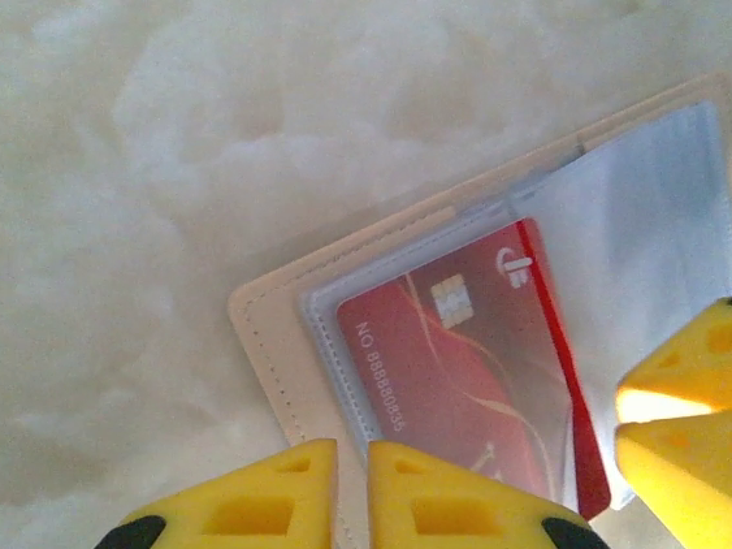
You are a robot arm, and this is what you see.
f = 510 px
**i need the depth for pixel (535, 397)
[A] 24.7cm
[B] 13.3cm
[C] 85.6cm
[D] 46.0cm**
[B] 13.3cm

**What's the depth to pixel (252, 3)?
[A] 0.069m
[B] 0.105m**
[B] 0.105m

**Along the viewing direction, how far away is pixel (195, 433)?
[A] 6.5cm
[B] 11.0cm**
[B] 11.0cm

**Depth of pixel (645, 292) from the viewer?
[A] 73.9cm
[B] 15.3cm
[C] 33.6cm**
[B] 15.3cm

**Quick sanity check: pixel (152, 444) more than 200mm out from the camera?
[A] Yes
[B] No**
[B] No

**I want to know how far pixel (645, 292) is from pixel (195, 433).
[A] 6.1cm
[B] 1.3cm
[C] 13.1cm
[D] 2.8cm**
[C] 13.1cm

